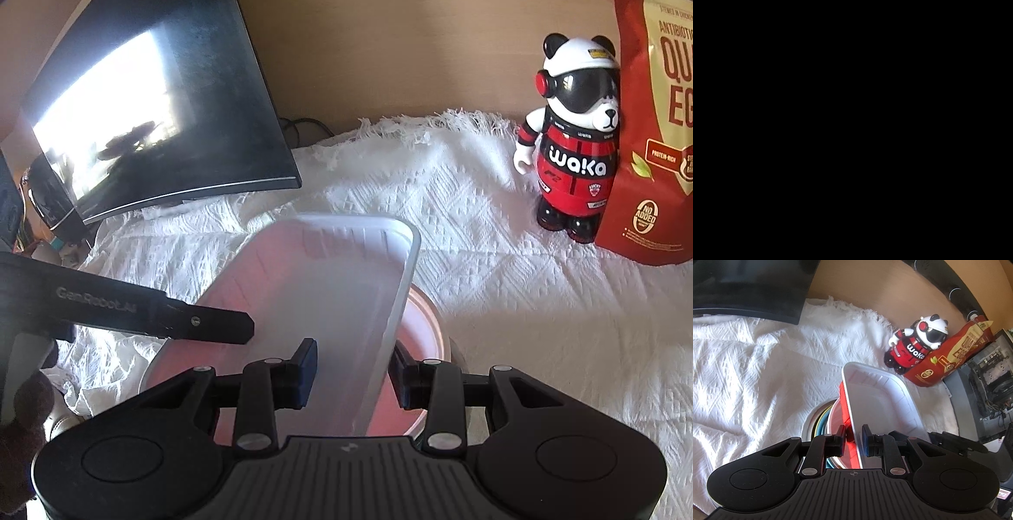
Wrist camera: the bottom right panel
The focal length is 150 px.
How far is point (819, 474) from me, looking through this camera?
Looks like 2.3 inches.
What depth would a depth sensor at the camera report for the white rectangular tray seen at (879, 404)?
I'd say 8.6 inches.
depth of point (887, 458)
That's 2.8 inches.
